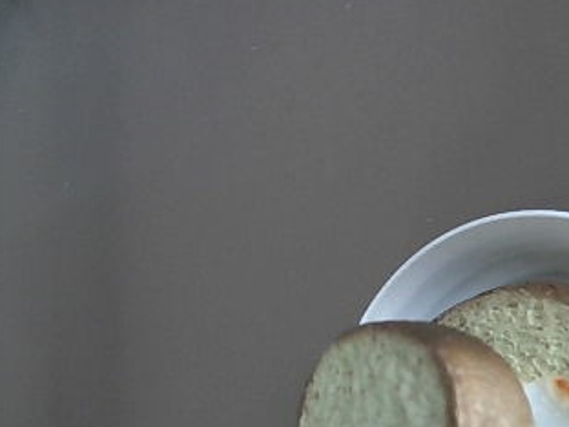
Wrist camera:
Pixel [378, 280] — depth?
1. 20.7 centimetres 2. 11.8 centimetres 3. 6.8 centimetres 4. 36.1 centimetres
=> 4
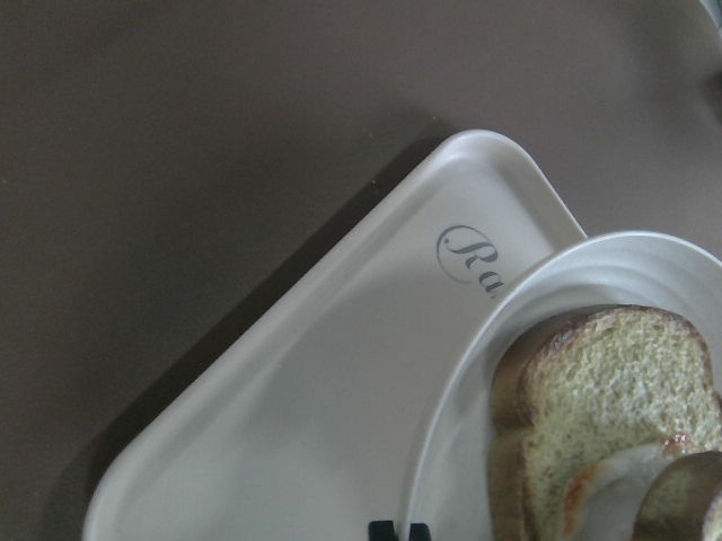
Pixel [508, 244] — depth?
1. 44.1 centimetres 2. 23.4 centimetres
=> 2
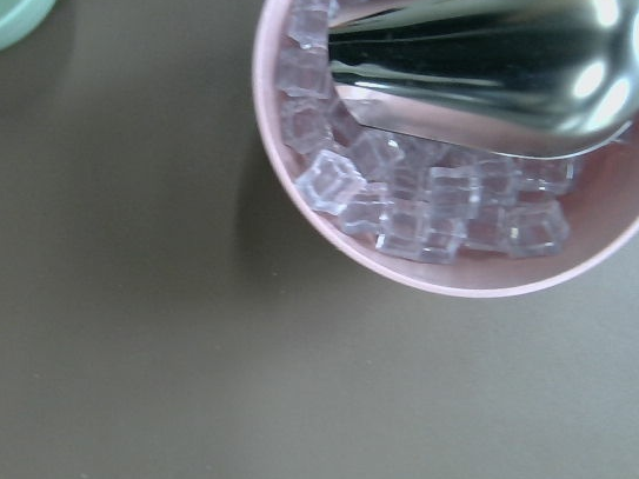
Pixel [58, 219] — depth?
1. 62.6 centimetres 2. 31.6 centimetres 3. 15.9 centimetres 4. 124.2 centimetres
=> 2
